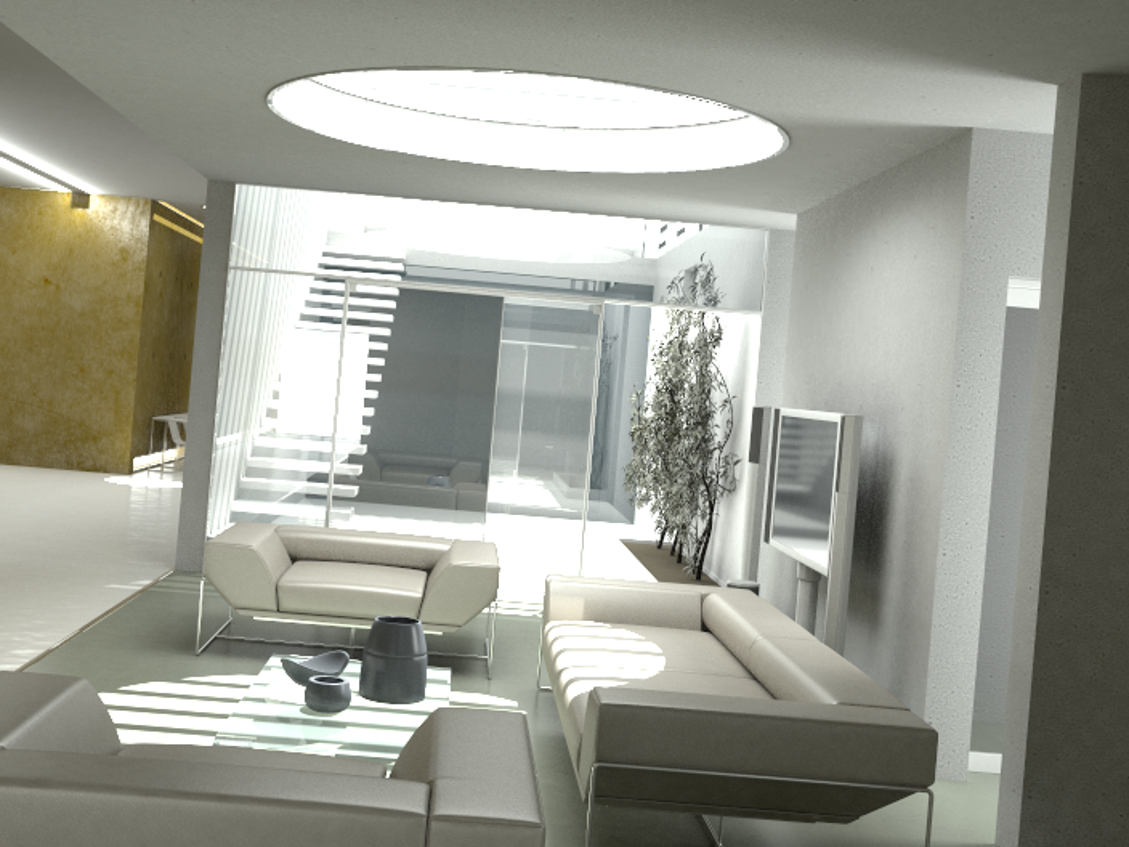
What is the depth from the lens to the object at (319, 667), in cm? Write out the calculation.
Opposite edges: (283, 669), (349, 661)
Actual span parallel to the image plane ≈ 26.9 cm
Apparent span = √((349 − 283)² + (669 − 661)²) = 66 px
Focal length ≈ 1420 px
Distance = focal length × actual span ÷ apparent span = 1420 × 26.9 ÷ 66 = 578.8 cm
